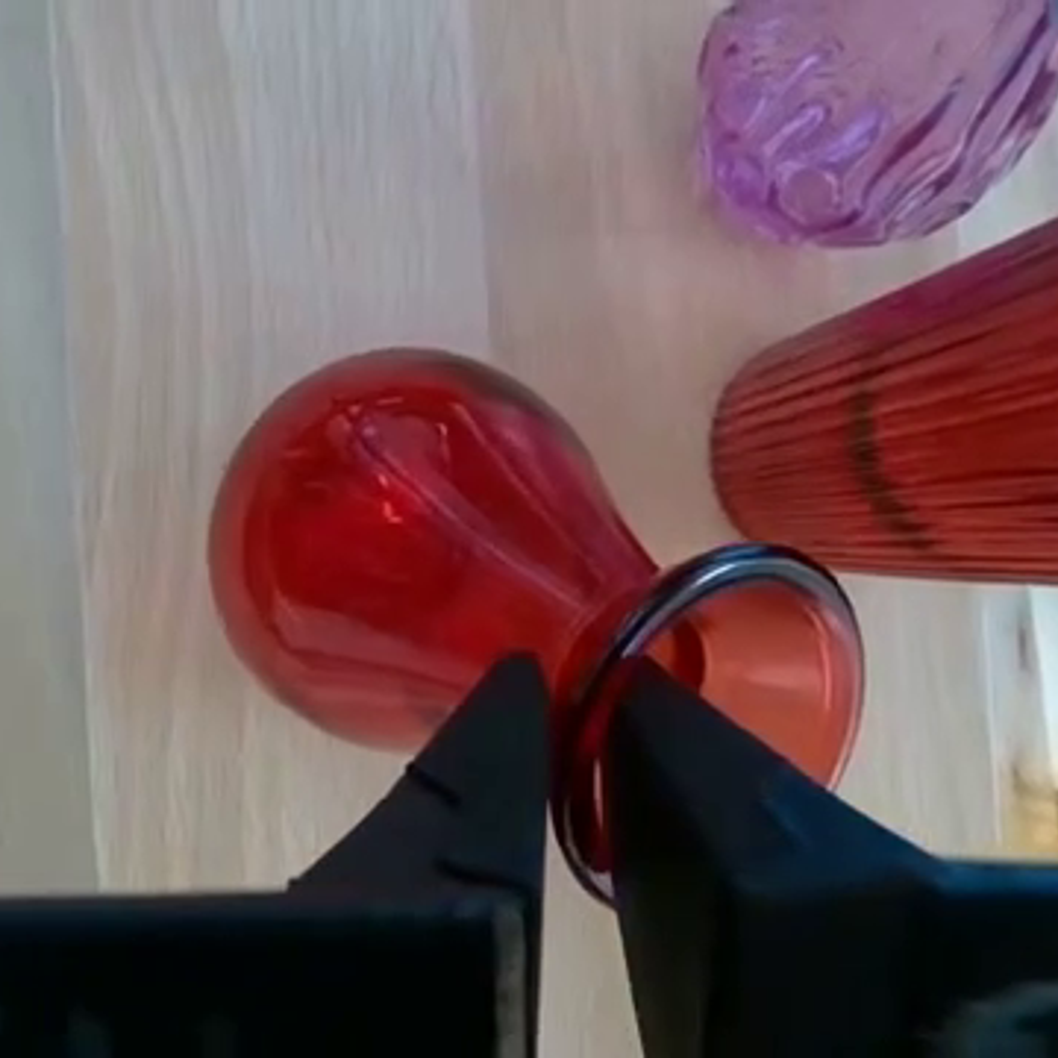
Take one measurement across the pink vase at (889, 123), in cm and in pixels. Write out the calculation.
Real size ≈ 5.7 cm
Endpoints: (703, 123), (1038, 123)
Apparent size = 1038 - 703 = 335 px
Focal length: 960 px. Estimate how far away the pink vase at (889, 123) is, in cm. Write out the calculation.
Distance from the camera = focal length × real size / apparent size = 960 × 5.7 / 335 = 16.3 cm
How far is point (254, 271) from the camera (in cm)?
19.6
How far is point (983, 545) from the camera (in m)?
0.140
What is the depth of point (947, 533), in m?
0.144
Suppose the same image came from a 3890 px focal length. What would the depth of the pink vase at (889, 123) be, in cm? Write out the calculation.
Distance from the camera = focal length × real size / apparent size = 3890 × 5.7 / 335 = 66.2 cm
